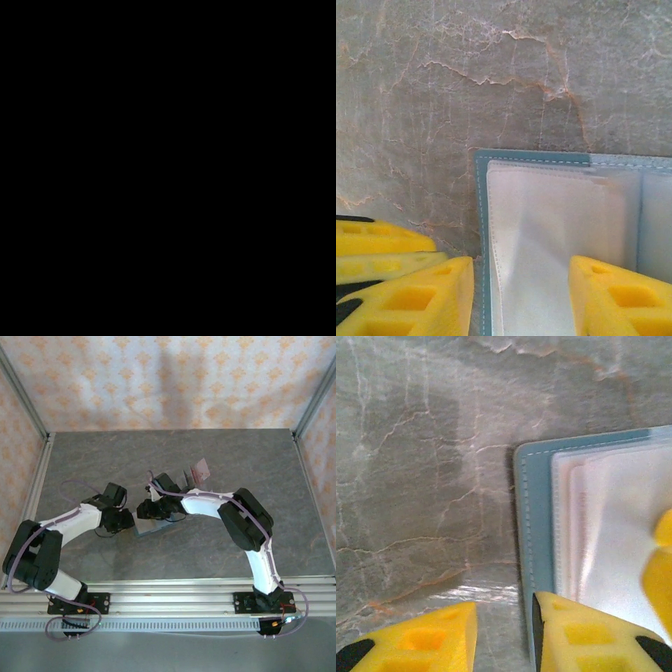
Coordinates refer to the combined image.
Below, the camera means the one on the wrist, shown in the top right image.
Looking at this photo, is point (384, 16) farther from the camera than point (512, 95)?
Yes.
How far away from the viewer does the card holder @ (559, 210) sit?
101 mm.
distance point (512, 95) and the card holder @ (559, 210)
53 mm.
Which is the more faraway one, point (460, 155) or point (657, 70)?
Point (460, 155).
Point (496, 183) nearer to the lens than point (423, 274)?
No.
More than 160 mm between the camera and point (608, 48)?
No.
